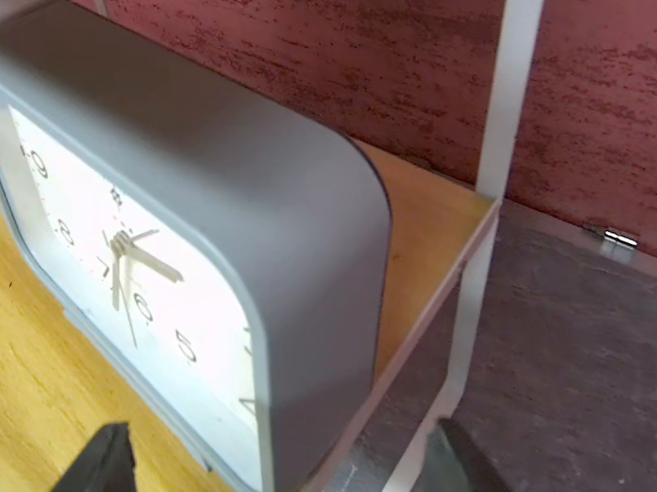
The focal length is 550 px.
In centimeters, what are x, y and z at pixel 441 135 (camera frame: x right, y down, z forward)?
(9.8, -9.4, 49.1)

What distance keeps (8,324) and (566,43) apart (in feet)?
1.206

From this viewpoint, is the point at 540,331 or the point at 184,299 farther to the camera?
the point at 540,331

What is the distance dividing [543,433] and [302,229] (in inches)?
11.71

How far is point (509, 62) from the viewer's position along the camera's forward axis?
19.3 centimetres

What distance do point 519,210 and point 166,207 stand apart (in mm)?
412

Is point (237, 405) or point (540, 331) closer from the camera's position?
point (237, 405)

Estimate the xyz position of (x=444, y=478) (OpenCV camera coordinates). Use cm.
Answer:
(1.7, 3.1, 9.1)

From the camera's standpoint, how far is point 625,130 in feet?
1.314

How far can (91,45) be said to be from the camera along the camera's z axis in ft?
0.483

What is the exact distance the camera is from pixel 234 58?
57.1cm

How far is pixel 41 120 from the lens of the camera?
133 millimetres

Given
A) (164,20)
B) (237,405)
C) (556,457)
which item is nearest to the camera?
(237,405)

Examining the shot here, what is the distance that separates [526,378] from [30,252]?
30.0 centimetres

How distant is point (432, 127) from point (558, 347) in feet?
0.634

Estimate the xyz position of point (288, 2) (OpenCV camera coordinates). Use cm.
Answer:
(-3.7, -21.1, 47.9)

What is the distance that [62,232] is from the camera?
0.659 ft

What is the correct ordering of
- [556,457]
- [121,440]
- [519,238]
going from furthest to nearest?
[519,238], [556,457], [121,440]

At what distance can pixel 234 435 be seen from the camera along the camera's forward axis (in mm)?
170

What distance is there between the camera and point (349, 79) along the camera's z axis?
50.4 centimetres

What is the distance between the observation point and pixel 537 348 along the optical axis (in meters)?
0.391

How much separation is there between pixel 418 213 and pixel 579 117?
0.765 ft

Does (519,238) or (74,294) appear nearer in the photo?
(74,294)
